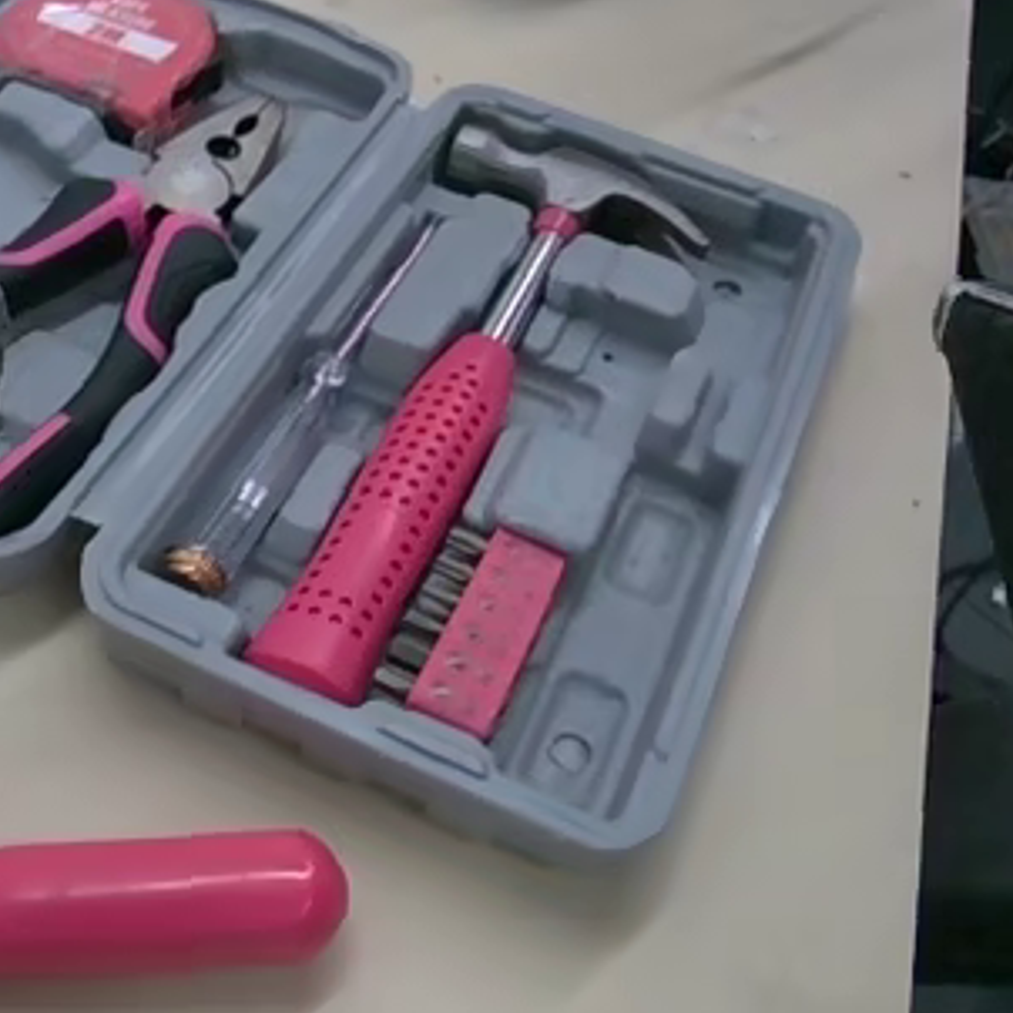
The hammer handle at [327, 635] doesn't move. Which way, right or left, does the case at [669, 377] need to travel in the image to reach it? left
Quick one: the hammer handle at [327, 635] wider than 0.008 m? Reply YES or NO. YES
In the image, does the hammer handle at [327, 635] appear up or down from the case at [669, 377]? down
